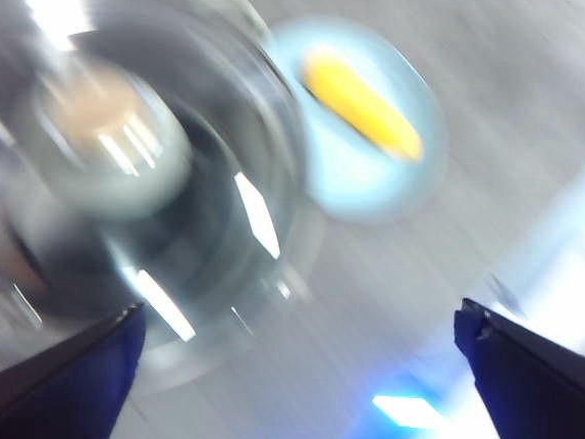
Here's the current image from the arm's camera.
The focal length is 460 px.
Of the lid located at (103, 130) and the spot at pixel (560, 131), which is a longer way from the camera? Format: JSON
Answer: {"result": "spot at pixel (560, 131)"}
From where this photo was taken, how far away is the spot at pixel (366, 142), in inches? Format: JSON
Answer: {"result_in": 18.2}
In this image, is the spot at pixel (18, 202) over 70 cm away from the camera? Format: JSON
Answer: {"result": false}
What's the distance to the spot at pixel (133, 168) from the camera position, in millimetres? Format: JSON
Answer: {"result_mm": 233}
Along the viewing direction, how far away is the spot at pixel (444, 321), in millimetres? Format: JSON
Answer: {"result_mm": 446}
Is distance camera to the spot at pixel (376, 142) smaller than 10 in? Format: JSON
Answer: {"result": false}
